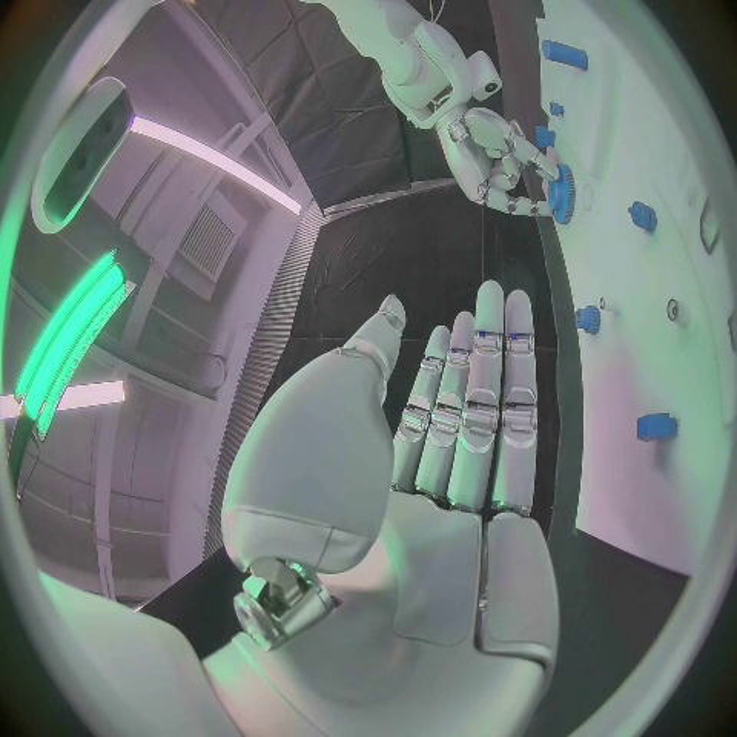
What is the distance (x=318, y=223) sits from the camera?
1392 millimetres

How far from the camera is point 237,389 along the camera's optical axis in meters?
1.27

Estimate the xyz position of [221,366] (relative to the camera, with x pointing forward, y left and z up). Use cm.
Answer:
(130.1, 111.2, 3.8)

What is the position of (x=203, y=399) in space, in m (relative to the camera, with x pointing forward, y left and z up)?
(1.204, 1.218, -0.159)

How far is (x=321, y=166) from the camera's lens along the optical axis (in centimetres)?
98.7

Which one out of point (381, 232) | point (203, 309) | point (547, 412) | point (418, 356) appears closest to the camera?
point (547, 412)

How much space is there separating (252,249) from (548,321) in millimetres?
2100

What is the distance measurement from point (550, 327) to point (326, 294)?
101.0cm

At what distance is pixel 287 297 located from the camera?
4.184ft

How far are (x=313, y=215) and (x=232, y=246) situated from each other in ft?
2.47

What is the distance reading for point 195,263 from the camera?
3.842ft

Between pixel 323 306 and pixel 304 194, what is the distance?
55.42 inches

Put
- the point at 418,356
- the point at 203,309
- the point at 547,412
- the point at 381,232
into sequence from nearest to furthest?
the point at 547,412 < the point at 418,356 < the point at 381,232 < the point at 203,309

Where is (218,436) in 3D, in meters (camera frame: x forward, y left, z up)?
(1.166, 1.048, -0.353)

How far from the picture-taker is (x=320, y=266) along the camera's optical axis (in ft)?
3.88

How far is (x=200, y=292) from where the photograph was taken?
1.26m

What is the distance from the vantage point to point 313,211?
5.001ft

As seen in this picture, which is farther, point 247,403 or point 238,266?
point 238,266

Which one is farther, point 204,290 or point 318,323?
point 204,290

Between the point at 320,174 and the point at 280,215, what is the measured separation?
0.98 m

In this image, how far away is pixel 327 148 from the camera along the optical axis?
2.904 ft

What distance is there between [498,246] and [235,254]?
1923 millimetres
